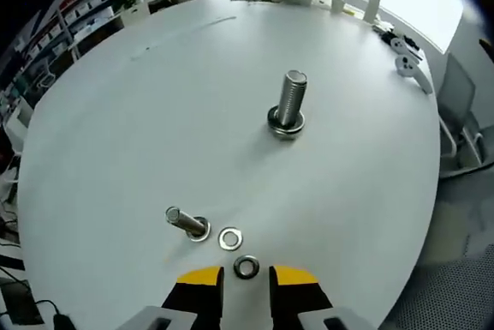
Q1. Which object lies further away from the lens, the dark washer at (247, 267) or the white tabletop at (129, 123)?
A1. the white tabletop

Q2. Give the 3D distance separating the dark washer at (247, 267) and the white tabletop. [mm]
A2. approx. 210 millimetres

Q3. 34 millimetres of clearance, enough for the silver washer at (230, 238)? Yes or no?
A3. yes

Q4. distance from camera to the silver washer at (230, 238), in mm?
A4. approx. 137 millimetres

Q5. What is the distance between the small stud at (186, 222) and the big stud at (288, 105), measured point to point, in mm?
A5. approx. 117 millimetres

